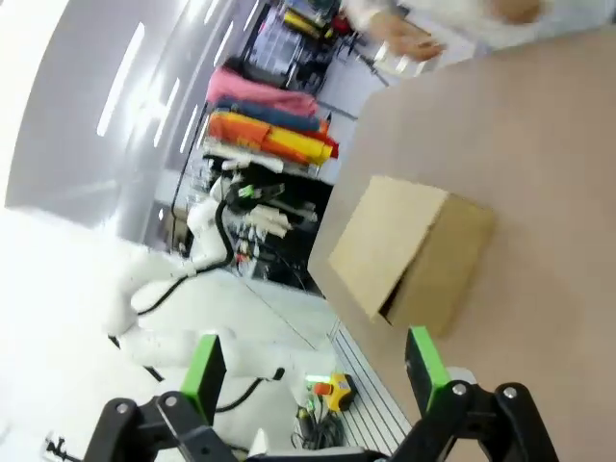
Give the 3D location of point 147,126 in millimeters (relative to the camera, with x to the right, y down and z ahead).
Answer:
(-2213, -1529, 4285)

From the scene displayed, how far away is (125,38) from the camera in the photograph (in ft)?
8.268

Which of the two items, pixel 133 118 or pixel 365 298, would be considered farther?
pixel 133 118

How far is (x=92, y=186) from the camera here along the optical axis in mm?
3132

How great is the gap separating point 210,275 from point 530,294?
1850mm

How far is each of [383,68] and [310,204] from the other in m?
1.254

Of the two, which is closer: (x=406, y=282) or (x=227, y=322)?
(x=406, y=282)

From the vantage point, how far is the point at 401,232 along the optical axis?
461 mm

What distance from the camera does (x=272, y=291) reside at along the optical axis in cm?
220.8

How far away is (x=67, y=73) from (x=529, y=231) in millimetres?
2762

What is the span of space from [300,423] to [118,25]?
315.7cm

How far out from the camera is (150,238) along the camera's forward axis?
6.313 metres

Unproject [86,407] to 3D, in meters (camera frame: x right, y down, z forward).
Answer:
(-1.525, 1.161, 1.844)

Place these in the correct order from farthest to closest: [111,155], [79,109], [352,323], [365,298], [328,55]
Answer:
1. [328,55]
2. [111,155]
3. [79,109]
4. [352,323]
5. [365,298]

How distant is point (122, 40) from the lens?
97.72 inches

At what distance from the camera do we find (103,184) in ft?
11.160

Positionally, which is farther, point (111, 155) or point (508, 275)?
point (111, 155)

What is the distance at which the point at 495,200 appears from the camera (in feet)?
1.368

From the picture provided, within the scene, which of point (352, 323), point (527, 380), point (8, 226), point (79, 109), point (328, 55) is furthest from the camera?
point (328, 55)

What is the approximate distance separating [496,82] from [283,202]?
175.6 centimetres

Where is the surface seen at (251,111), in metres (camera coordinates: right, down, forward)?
(-0.324, -0.717, 1.873)

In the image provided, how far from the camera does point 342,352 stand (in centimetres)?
100.0

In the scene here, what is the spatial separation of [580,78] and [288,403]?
2318 millimetres
